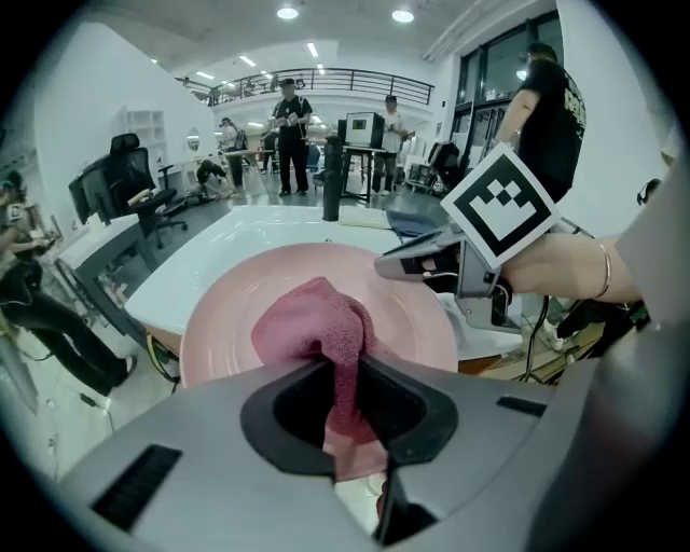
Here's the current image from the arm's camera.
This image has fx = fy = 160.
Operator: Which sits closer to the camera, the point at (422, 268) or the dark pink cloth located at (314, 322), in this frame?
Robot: the dark pink cloth located at (314, 322)
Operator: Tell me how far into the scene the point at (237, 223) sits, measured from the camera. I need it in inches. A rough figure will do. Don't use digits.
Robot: fourteen inches
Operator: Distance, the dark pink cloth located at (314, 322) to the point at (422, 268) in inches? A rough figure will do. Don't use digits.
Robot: five inches
